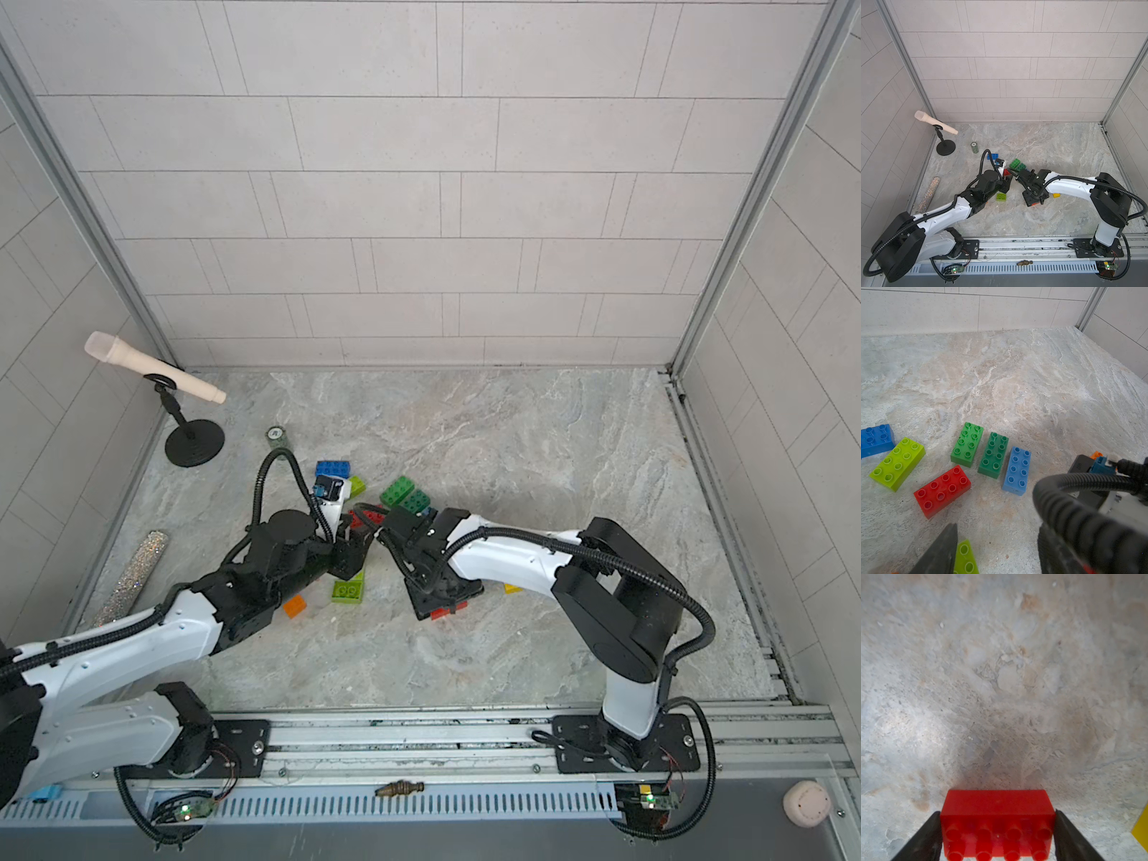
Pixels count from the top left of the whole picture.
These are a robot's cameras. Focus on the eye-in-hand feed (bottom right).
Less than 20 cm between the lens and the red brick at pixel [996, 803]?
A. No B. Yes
B
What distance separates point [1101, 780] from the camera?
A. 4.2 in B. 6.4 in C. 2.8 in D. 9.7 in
A
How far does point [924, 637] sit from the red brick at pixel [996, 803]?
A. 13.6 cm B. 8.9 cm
B
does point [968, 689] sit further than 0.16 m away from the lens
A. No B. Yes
A
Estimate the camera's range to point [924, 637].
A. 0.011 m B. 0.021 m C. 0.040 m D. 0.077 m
D
